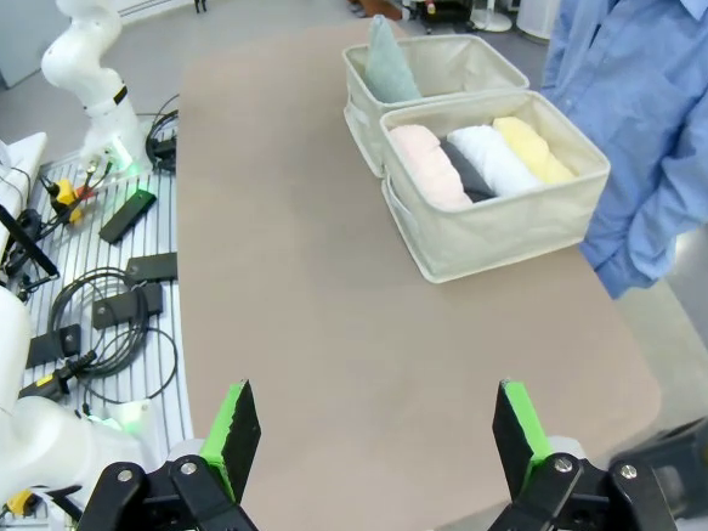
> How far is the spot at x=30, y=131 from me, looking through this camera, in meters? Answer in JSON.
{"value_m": 2.60}
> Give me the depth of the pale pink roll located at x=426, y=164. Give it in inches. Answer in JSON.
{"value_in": 23}
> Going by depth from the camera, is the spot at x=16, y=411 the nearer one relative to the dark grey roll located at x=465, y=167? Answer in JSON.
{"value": true}
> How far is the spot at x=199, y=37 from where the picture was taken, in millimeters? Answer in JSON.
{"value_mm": 3140}
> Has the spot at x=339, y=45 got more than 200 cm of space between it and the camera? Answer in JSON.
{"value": false}
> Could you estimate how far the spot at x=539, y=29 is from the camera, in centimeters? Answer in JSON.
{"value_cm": 280}
